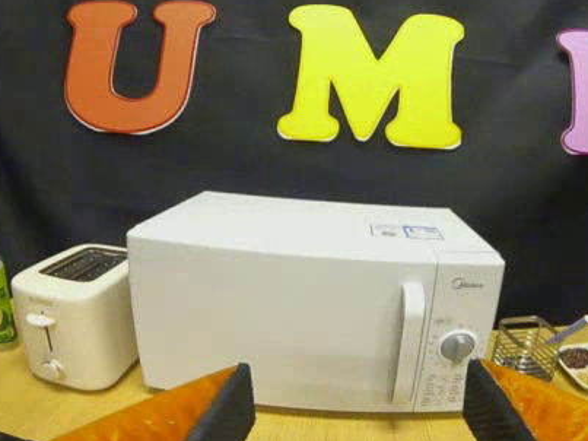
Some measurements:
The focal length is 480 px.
The depth of the spot at (85, 21) is 789 millimetres.
Between the spot at (63, 97) and the spot at (317, 348), the one more in the foreground is the spot at (317, 348).
In camera coordinates, the spot at (238, 339) has a depth of 496 millimetres.
Seen from the camera, of the spot at (53, 22) and the spot at (225, 228) the further one is the spot at (53, 22).
The spot at (35, 301) sits 479 millimetres from the camera.
The real-world distance between the spot at (317, 348) and the spot at (85, 21) is approximately 800 millimetres.
distance from the spot at (53, 22) to the spot at (225, 228) is roughly 667 millimetres
